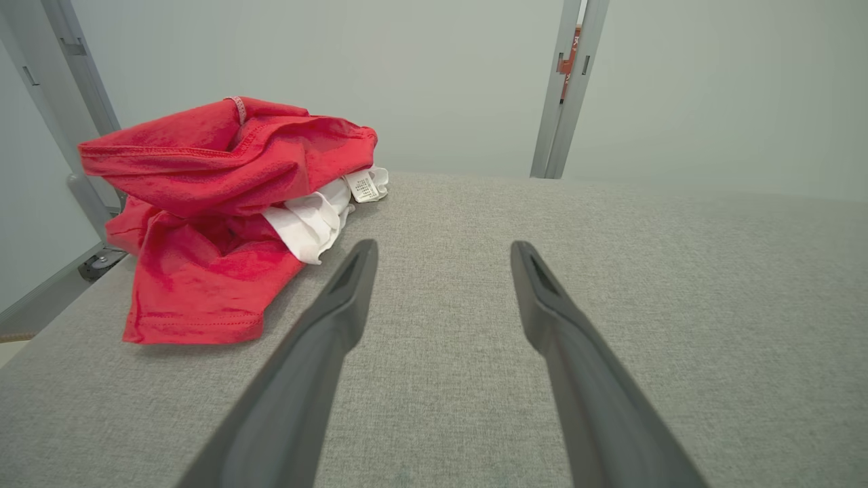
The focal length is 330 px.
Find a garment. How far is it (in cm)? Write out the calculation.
Position in the image: (227, 158)
Opposite edges: (218, 102), (266, 305)
Size in pixels = √((266 − 218)² + (305 − 102)²) = 209 px
Actual size ≈ 15.3 cm
Distance = focal length × actual size ÷ size in pixels = 330 × 15.3 ÷ 209 = 24.2 cm
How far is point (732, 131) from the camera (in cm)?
69.0
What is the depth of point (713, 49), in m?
0.612
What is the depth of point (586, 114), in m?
0.692
